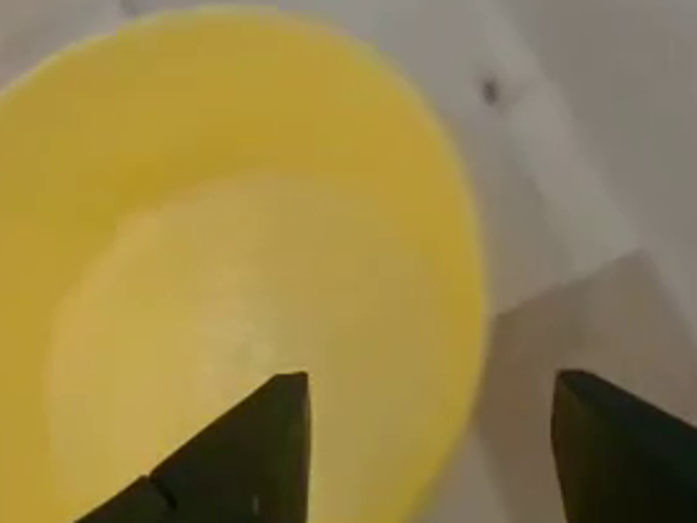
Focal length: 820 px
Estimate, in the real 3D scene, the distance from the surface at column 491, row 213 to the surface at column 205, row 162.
6.5 cm
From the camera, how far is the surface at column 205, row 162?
18.7 cm
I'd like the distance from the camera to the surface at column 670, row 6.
18.3 cm
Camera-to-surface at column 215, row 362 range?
18.4 cm
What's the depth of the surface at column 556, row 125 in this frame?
18.1 cm
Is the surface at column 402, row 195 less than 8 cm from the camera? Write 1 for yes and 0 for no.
0
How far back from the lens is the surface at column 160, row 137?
18.0 cm
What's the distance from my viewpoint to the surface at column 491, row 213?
17.9 cm
